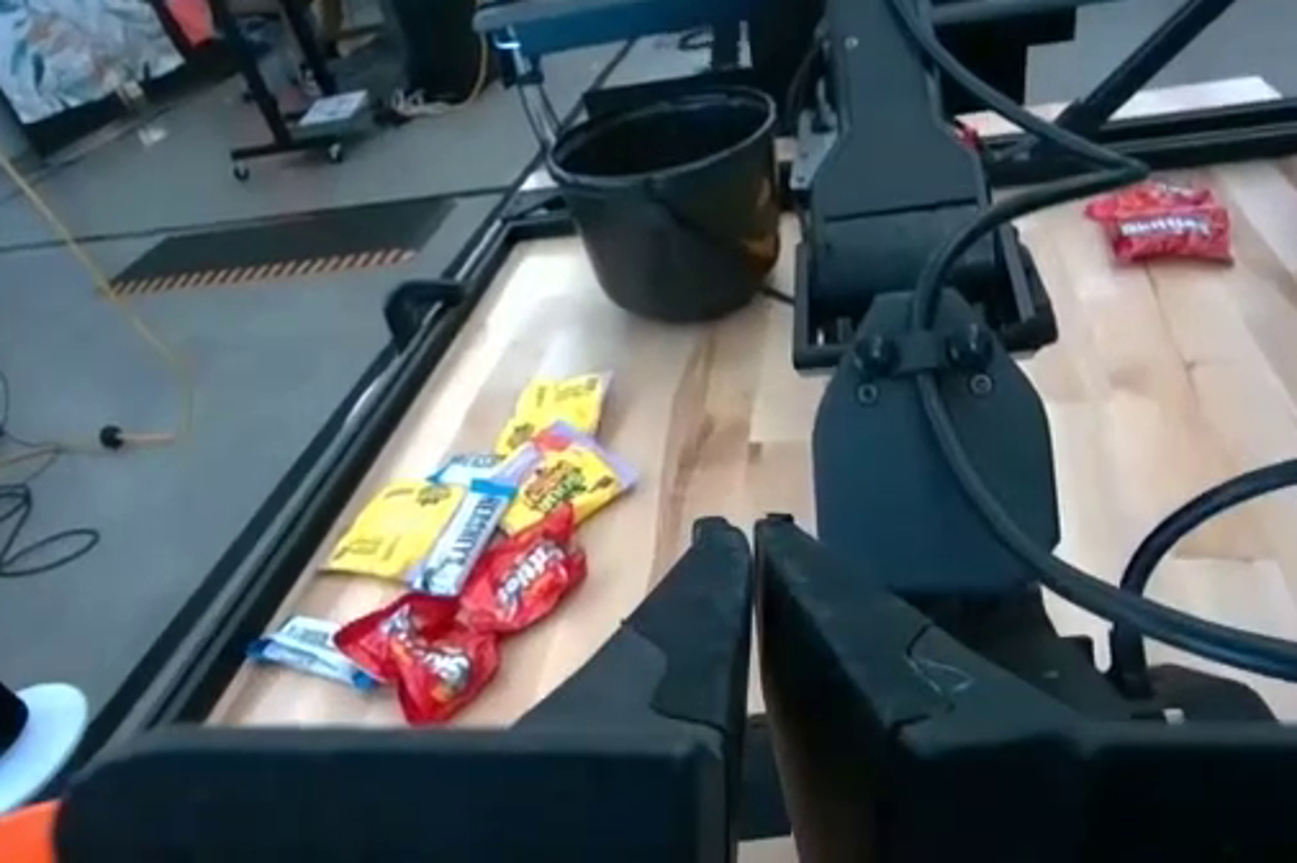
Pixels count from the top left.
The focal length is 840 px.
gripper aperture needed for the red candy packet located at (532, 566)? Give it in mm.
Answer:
Roughly 73 millimetres
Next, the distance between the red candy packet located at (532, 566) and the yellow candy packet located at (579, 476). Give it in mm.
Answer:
Roughly 78 millimetres
